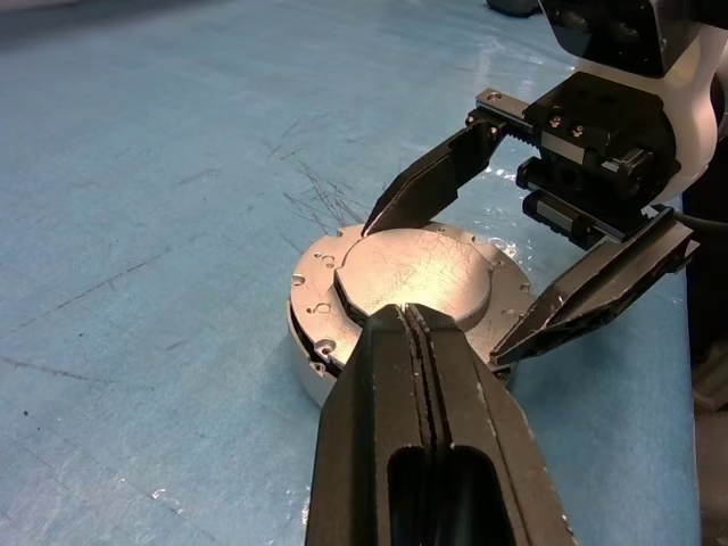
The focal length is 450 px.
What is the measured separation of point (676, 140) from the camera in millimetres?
153

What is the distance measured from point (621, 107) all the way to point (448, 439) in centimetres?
14.6

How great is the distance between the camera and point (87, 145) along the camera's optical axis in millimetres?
296

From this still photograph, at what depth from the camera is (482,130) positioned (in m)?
0.186

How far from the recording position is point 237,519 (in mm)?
139

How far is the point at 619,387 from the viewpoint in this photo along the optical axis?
0.187m

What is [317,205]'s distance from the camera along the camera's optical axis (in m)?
0.268

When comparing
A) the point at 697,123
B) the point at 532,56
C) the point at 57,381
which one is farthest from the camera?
the point at 532,56

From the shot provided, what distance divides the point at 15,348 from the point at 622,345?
0.260 meters

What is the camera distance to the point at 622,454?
165 millimetres

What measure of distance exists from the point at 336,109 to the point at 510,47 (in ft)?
0.977

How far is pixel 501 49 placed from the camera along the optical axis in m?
0.529

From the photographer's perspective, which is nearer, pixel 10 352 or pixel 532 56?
pixel 10 352

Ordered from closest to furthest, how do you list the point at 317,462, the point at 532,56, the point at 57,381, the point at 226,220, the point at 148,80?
the point at 317,462 → the point at 57,381 → the point at 226,220 → the point at 148,80 → the point at 532,56

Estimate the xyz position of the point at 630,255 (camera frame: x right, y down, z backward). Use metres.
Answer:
(0.087, -0.007, -0.147)

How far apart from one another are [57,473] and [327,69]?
1.300 feet

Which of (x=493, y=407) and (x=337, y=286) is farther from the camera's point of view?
(x=337, y=286)

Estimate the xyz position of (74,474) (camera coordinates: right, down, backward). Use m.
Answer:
(-0.095, 0.065, -0.144)

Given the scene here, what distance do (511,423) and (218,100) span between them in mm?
369

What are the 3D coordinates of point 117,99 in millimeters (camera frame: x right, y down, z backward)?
(-196, -139, -350)

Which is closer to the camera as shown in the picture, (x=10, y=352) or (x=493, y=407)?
(x=493, y=407)

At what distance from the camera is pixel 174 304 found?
0.661 feet

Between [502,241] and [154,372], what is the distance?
188 millimetres
